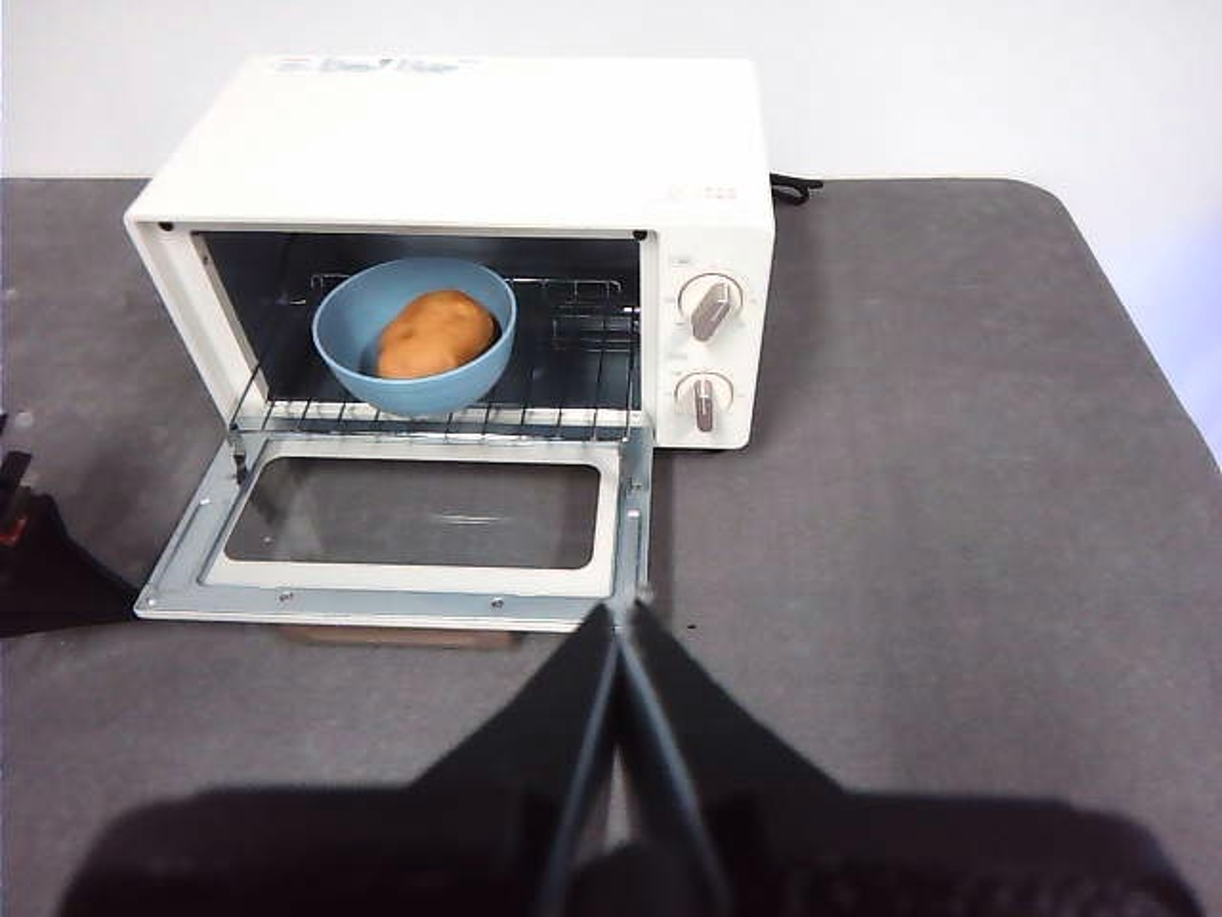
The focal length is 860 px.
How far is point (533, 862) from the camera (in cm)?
6.4
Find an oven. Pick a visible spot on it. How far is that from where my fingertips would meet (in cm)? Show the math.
Where the fingertips would meet: at (625, 621), depth ≈ 13.4 cm
Oven: at (493, 514), depth ≈ 59.2 cm
Ahead = object depth − fingertip depth = 59.2 − 13.4 = 45.8 cm
Right of the fingertips ≈ -9.1 cm
Down from the fingertips ≈ 1.5 cm
Total distance = √(ahead² + right² + down²) = √(45.8² + (-9.1)² + 1.5²) = 46.7 cm
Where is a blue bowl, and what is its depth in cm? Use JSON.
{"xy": [354, 314], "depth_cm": 55.8}
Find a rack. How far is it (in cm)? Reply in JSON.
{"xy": [569, 381], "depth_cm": 59.9}
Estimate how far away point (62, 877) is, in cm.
42.9
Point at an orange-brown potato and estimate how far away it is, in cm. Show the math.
Location: (443, 329)
Edges: (378, 346), (491, 318)
Apparent span = √((491 − 378)² + (346 − 318)²) = 116 px
True span ≈ 7.2 cm
Depth = focal length × true span / apparent span = 860 × 7.2 / 116 = 53.4 cm
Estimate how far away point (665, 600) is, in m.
0.545
